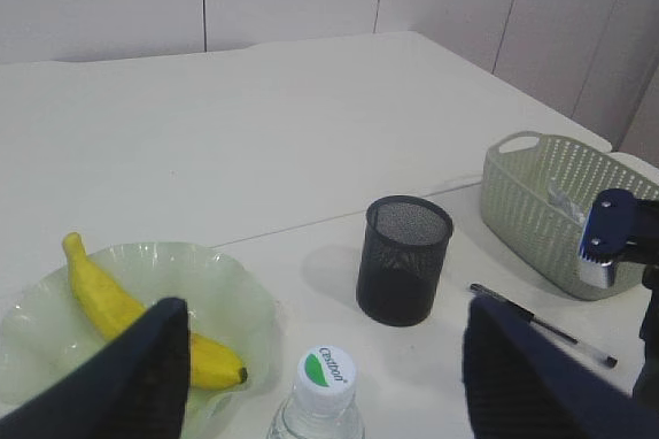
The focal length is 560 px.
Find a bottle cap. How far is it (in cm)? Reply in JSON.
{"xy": [324, 387], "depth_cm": 28.4}
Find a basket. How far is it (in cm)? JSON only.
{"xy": [539, 230], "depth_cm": 61.6}
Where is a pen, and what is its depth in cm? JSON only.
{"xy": [607, 361], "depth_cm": 54.2}
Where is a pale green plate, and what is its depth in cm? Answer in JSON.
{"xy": [48, 338], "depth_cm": 48.0}
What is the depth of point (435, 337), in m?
0.552
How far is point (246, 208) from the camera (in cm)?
70.3
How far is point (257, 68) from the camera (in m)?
1.071
